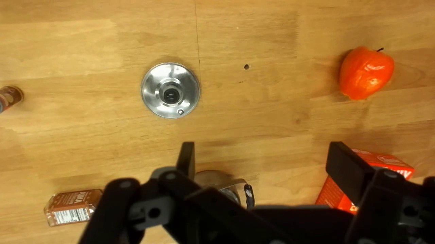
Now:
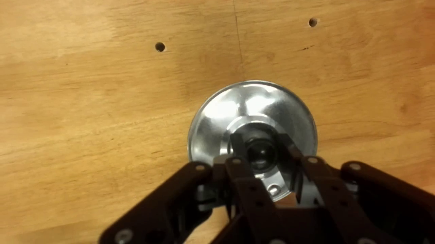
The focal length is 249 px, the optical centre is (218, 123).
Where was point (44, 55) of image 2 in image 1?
[76, 73]
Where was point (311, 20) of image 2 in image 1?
[245, 65]
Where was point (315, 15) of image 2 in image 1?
[248, 62]
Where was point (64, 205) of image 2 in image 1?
[83, 163]
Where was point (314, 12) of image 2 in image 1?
[247, 61]
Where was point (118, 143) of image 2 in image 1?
[120, 129]
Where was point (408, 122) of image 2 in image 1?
[300, 129]
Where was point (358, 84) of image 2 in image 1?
[271, 105]
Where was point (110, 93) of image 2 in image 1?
[117, 99]
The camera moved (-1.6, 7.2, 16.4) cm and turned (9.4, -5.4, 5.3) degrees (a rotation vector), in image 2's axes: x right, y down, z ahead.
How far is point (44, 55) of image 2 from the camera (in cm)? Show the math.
Same point in image 1: (76, 73)
Lens distortion: small
Corrected for the turn = (76, 73) rotated by (-9.4, 5.4, -5.3) degrees = (105, 127)
Disparity in y = 127 - 55 = 72 px
Pixels from centre = 127 - 123 = 4 px
Depth = (focal length * move down - pixels from centre * move ahead) / disparity = (249 * 7.2 - 4 * 16.4) / 72 = (1792.8 - 65.6) / 72 = 1727.2 / 72 = 24.0 cm
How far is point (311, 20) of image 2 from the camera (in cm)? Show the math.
Same point in image 1: (245, 65)
Lens distortion: small
Corrected for the turn = (245, 65) rotated by (-9.4, 5.4, -5.3) degrees = (265, 103)
Disparity in y = 103 - 20 = 83 px
Pixels from centre = 103 - 123 = -20 px
Depth = (focal length * move down - pixels from centre * move ahead) / disparity = (249 * 7.2 - (-20) * 16.4) / 83 = (1792.8 - (-328)) / 83 = 2120.8 / 83 = 25.6 cm
